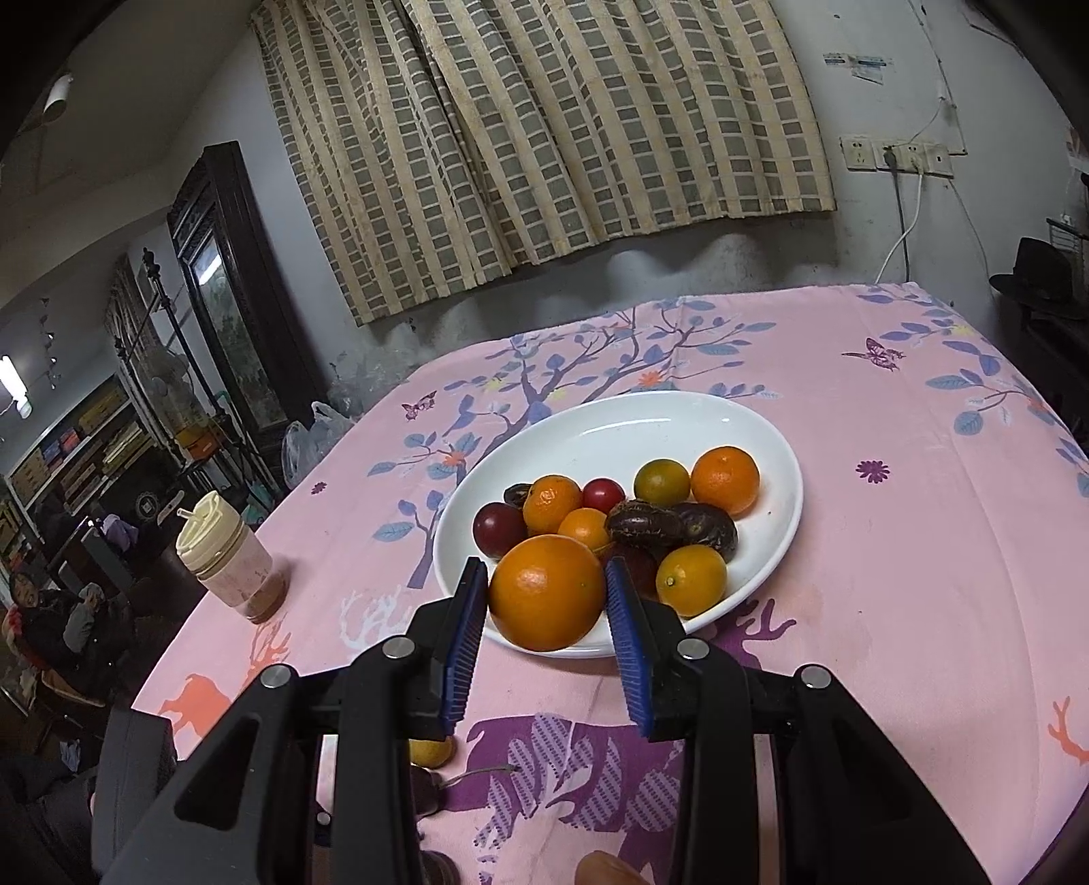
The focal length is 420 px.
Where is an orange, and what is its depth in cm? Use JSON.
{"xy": [546, 594], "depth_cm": 10.9}
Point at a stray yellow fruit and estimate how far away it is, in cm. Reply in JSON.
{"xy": [433, 754], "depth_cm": 17.5}
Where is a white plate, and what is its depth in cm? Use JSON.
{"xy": [606, 438], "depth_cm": 36.5}
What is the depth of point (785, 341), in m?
0.414
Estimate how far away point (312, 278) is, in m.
1.294
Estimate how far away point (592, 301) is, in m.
1.062
